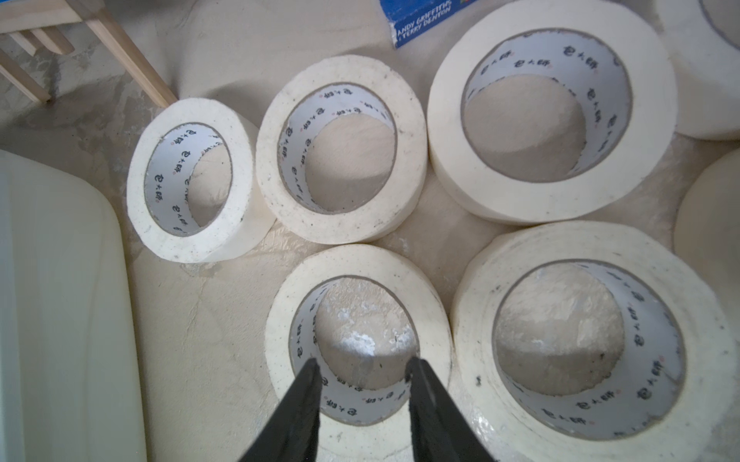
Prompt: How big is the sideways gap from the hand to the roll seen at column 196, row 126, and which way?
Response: 5.2 inches to the left

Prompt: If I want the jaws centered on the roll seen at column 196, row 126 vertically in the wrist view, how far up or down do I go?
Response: 2.5 inches up

